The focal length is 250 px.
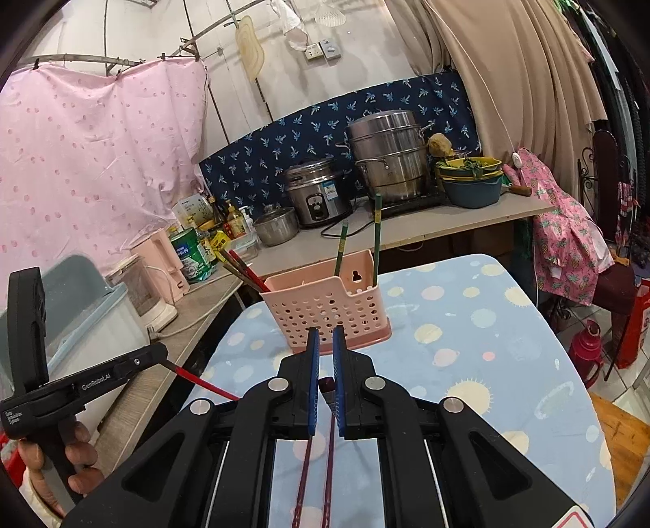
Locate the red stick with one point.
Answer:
(199, 382)

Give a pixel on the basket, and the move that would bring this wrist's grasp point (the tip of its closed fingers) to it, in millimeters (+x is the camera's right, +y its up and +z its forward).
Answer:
(325,308), offset (-4, -19, 262)

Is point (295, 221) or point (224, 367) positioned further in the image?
point (295, 221)

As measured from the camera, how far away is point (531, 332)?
28.9 centimetres

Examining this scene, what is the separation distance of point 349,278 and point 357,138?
1.973ft

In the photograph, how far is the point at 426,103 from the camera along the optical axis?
3.041 ft

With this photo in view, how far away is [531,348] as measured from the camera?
0.871 ft

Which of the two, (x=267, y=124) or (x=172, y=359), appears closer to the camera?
(x=172, y=359)

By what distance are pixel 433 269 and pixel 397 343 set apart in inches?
9.43

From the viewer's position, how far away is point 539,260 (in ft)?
2.263

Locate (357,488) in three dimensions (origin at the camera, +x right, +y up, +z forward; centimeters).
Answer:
(3.5, -24.6, 20.6)

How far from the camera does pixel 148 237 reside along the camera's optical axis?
0.677 meters

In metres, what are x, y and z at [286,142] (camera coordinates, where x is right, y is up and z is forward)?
(-0.197, 0.641, 1.110)

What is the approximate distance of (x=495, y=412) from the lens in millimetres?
222

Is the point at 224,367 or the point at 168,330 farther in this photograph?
the point at 168,330

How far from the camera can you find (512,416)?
0.203m

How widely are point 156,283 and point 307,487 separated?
716mm

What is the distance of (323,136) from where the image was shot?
3.540ft

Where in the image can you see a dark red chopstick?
(326, 383)

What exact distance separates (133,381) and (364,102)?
1.342 m
